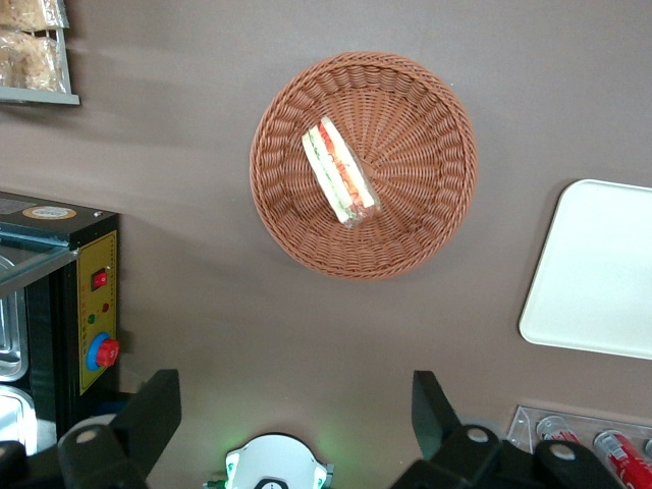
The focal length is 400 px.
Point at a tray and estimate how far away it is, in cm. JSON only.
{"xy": [596, 274], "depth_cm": 60.1}
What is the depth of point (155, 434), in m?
0.13
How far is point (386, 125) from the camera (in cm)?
52.9
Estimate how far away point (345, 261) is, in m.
0.57
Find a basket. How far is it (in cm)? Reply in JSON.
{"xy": [427, 228], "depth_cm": 55.4}
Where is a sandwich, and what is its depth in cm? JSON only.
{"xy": [340, 172], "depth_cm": 47.4}
